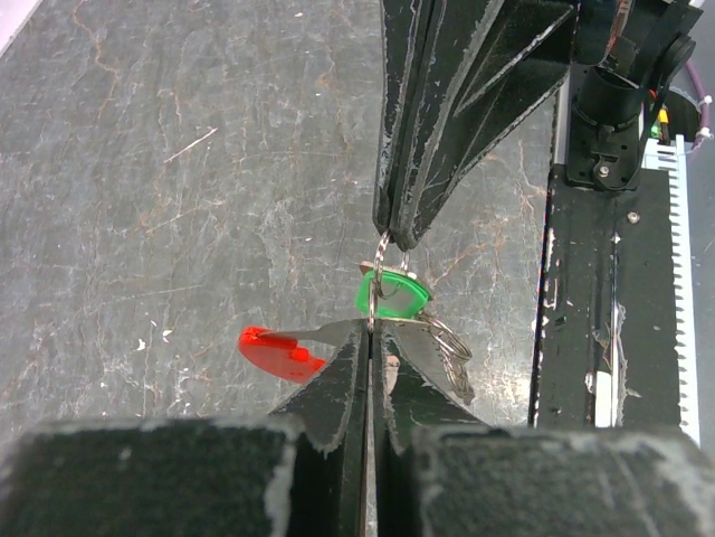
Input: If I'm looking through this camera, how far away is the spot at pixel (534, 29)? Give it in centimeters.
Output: 13.1 cm
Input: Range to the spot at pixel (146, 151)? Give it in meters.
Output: 0.551 m
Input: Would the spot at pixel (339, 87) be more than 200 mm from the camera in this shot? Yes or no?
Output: Yes
